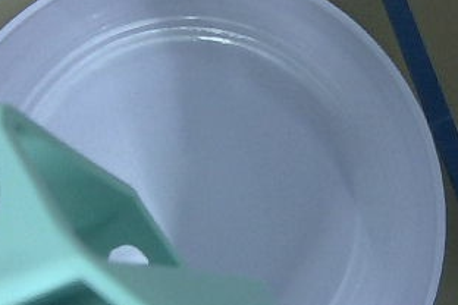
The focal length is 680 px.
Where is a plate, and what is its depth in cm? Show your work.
Pixel: (210, 81)
Opposite edges: (42, 0), (441, 266)
Size in pixels = √((441 - 42)² + (266 - 0)²) = 480 px
Real size ≈ 18.4 cm
Depth = focal length × real size / size in pixels = 680 × 18.4 / 480 = 26.1 cm
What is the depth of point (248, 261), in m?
0.278
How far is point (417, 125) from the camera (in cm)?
25.8
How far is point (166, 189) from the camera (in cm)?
28.1
